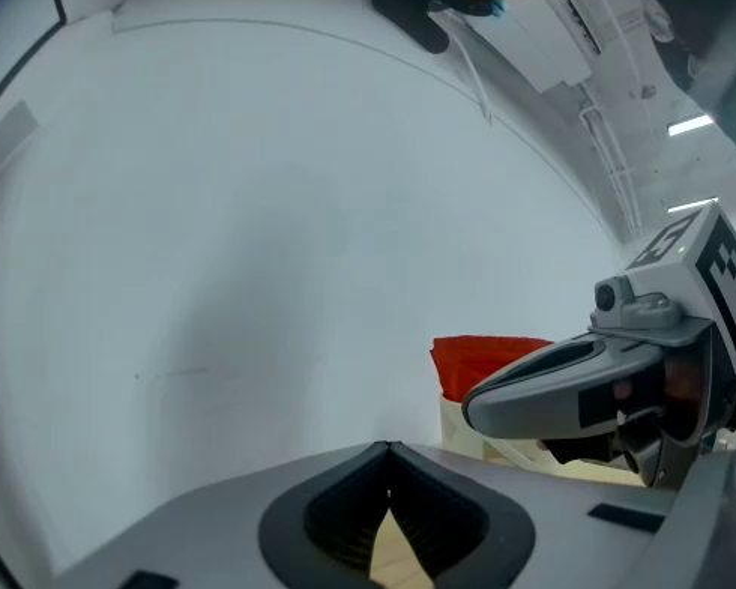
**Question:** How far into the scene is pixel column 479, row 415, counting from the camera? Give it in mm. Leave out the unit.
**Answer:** 90

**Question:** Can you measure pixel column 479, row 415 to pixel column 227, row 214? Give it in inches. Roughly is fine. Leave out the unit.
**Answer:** 19

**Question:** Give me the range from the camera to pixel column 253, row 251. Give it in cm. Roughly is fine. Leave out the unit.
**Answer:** 40

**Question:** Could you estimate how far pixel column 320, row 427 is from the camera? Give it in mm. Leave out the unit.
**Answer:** 382

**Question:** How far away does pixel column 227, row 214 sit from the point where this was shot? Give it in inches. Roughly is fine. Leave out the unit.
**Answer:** 16

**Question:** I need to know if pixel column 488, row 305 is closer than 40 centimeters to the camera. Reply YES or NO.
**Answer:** NO

